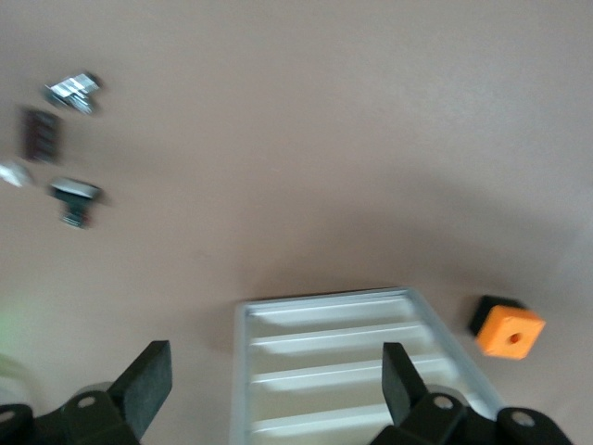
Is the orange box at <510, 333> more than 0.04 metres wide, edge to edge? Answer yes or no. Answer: yes
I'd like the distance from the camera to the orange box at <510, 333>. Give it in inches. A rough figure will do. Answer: 23 inches
